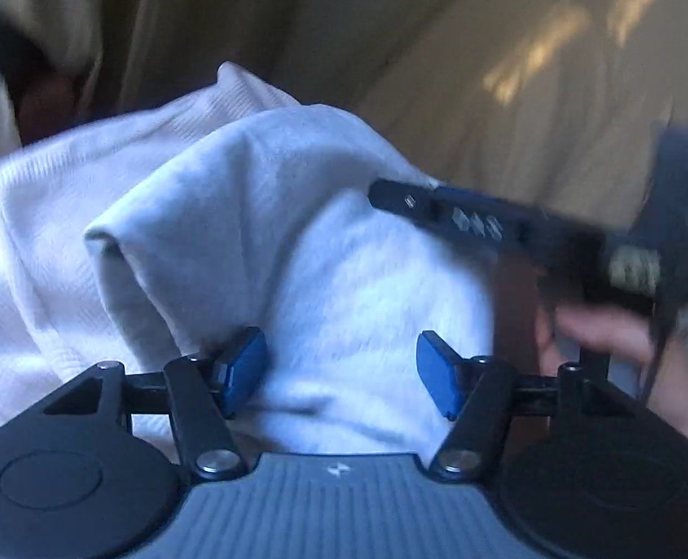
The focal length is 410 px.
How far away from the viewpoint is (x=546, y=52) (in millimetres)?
780

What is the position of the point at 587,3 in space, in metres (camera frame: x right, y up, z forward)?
(0.632, 0.700, 0.741)

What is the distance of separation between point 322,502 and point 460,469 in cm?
2.4

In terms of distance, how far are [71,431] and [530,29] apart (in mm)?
1072

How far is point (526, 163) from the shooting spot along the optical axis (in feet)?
2.830

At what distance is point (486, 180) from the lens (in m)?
0.907

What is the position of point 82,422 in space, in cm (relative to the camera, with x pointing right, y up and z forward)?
(-5.1, -2.9, 6.6)

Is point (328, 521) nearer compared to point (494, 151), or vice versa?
point (328, 521)

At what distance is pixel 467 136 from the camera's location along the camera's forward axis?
0.882 m

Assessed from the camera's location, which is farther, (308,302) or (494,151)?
(494,151)

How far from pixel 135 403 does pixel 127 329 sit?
42 mm

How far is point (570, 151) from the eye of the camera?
2.775 feet

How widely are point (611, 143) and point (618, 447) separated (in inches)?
42.00

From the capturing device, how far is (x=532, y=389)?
95mm

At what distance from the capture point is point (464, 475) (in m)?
0.062

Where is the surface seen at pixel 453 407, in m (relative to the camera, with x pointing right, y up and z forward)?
(0.032, -0.037, 0.112)

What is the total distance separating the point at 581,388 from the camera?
0.088m

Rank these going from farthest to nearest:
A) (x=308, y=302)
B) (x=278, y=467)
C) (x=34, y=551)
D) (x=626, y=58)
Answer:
(x=626, y=58) → (x=308, y=302) → (x=278, y=467) → (x=34, y=551)

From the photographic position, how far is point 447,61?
86.2cm

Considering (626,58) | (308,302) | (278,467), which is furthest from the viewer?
(626,58)

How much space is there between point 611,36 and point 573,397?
1143 millimetres

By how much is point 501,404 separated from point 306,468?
1.87 inches

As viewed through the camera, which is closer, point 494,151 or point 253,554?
point 253,554
